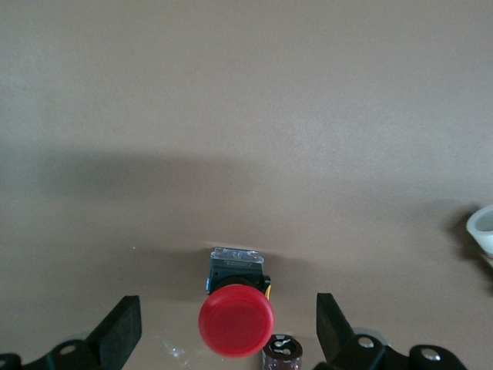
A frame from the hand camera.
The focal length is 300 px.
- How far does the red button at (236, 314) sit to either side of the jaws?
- 0.004m to the right.
